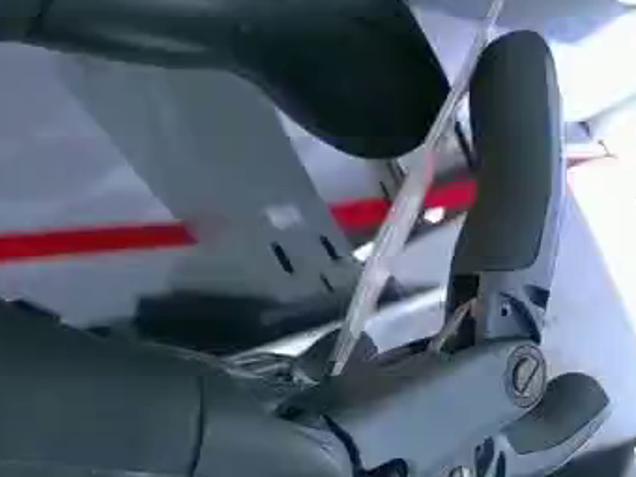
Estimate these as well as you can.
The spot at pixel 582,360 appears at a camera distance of 5.34 m.
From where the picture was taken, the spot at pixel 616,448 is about 5.13 m away.
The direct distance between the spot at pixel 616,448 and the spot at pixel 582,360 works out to 0.61 m.
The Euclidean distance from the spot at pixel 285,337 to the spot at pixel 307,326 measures 0.04 m.
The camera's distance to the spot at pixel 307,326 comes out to 1.06 m.
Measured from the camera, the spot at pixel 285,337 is 1.04 m away.
